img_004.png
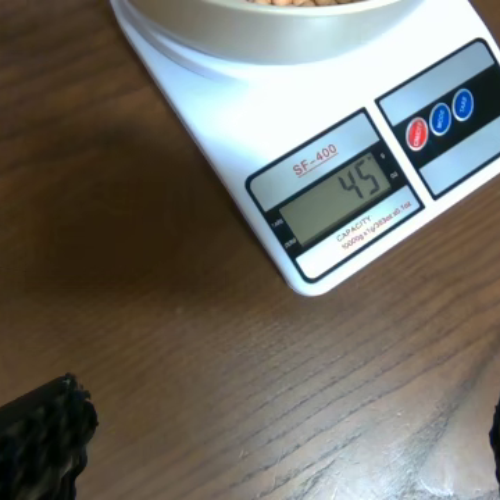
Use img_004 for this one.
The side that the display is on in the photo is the right.
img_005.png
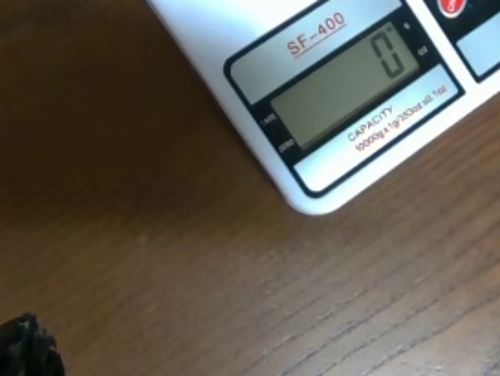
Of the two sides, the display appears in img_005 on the right.
